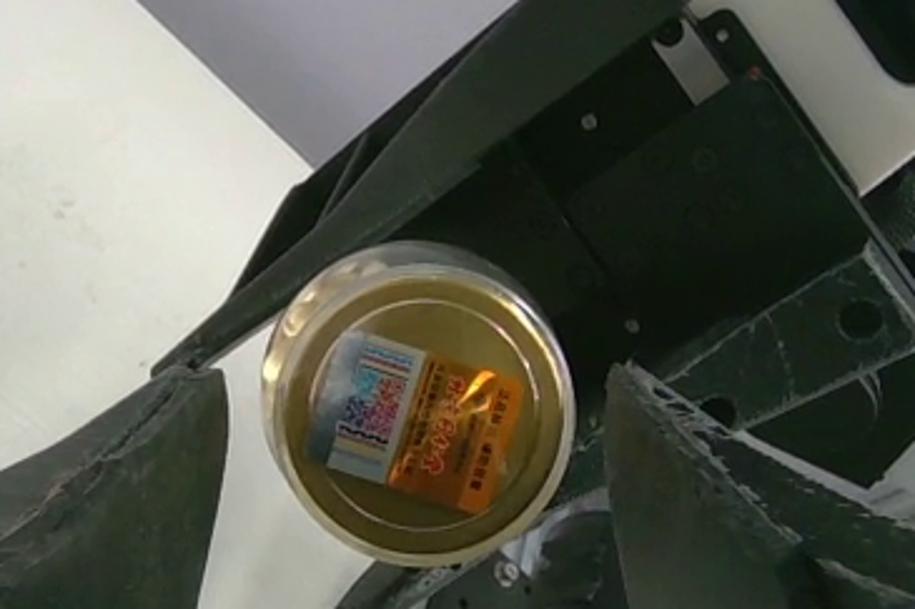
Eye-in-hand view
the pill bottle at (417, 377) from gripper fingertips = 20 mm
